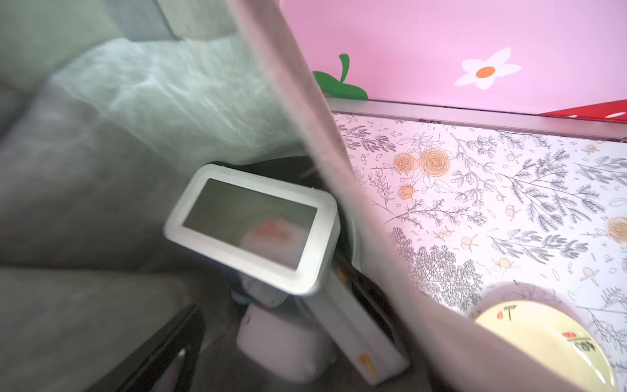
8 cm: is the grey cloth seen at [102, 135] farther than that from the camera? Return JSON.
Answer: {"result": true}
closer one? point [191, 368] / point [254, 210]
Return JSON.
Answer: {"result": "point [191, 368]"}
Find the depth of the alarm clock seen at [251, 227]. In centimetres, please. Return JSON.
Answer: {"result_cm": 16.4}
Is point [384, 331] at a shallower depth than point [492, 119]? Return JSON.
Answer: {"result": true}
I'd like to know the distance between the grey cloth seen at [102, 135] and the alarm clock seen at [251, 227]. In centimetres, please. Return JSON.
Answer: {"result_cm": 10.3}
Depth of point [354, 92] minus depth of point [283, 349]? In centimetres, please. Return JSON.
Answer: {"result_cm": 14.3}
